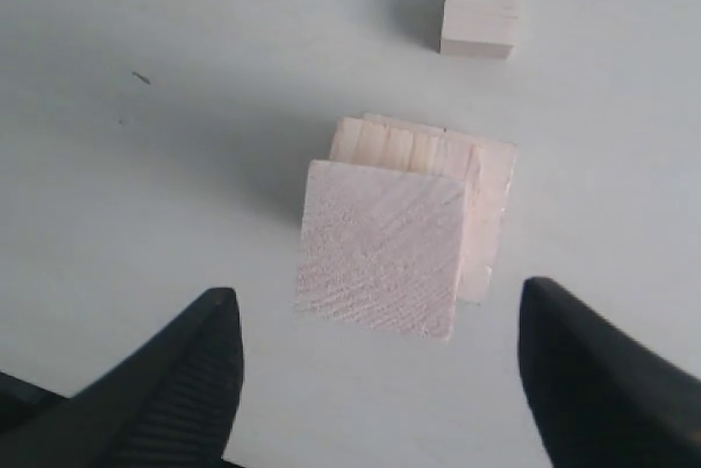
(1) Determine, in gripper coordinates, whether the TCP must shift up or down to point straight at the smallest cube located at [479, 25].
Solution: up
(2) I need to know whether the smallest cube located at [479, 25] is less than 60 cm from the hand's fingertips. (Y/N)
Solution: Y
